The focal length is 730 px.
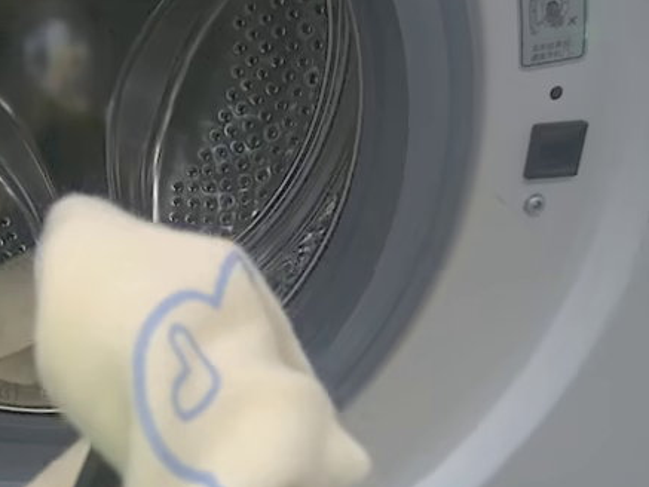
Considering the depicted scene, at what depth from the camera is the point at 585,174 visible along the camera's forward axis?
0.263 m

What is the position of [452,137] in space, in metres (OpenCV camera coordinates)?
(0.040, -0.034, 0.264)

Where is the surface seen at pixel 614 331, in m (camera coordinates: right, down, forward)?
(0.101, 0.033, 0.287)

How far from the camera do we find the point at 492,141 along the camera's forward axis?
25.9 cm

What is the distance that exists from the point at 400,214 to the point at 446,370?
0.062 m

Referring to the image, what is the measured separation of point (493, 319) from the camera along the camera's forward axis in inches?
11.09

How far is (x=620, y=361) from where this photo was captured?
0.289 meters

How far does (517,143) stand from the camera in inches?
10.19

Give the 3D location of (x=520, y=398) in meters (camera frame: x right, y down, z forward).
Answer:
(0.074, 0.060, 0.296)

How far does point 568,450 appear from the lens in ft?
0.982

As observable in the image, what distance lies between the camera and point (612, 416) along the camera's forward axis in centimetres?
29.5

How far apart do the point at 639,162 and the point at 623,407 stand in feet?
0.300

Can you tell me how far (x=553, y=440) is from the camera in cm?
29.7

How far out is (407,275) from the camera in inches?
10.69
